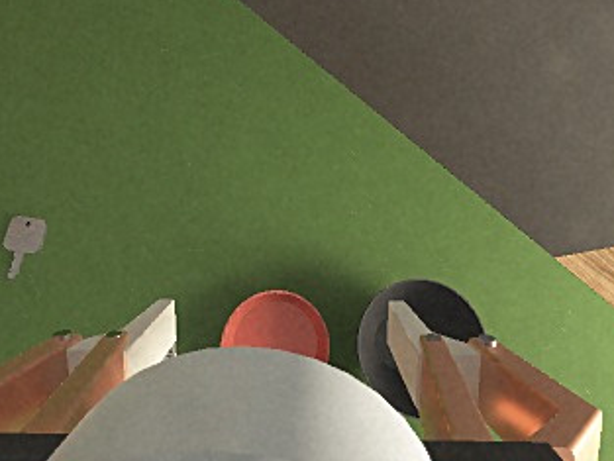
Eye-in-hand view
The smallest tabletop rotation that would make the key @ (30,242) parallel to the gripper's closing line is 82°.
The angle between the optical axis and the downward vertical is 13°.
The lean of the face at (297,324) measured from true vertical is 89°.
